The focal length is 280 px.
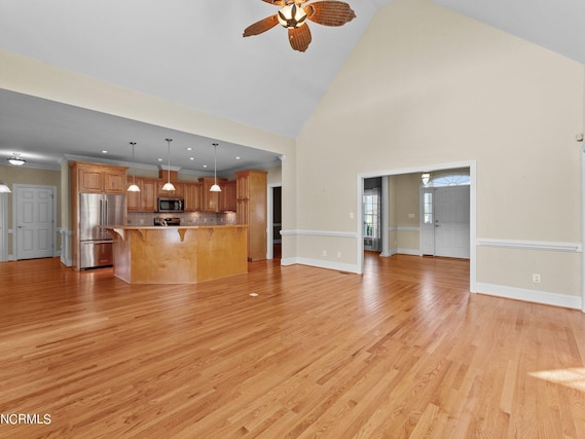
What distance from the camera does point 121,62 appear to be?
12.1 ft

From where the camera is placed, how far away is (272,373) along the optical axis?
214 centimetres

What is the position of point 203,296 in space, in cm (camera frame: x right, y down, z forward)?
(-133, 114, 419)

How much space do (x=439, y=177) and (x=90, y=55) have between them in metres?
8.16

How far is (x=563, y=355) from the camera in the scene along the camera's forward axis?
97.1 inches

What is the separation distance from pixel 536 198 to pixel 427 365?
3092 mm

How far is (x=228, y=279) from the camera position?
5.35 metres

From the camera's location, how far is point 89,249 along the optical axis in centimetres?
648

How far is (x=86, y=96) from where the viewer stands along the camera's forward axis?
3683 millimetres

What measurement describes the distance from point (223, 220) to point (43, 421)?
26.1 ft

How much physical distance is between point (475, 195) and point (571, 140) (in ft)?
3.98

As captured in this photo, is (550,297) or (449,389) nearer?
(449,389)

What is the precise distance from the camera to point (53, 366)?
7.29 feet

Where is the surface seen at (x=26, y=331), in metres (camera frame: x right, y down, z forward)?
(-2.77, 1.16, 2.90)

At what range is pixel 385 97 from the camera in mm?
5343

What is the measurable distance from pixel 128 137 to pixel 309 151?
380cm

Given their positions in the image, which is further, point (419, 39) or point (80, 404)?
point (419, 39)

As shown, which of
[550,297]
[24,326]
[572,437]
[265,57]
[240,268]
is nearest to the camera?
[572,437]

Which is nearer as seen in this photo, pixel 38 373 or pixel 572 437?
pixel 572 437

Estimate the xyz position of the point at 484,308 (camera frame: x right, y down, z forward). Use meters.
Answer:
(2.46, 1.15, 3.69)

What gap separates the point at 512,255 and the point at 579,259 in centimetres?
67

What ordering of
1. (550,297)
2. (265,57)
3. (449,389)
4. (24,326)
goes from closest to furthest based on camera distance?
(449,389)
(24,326)
(550,297)
(265,57)

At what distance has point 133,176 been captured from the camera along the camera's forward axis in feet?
24.8
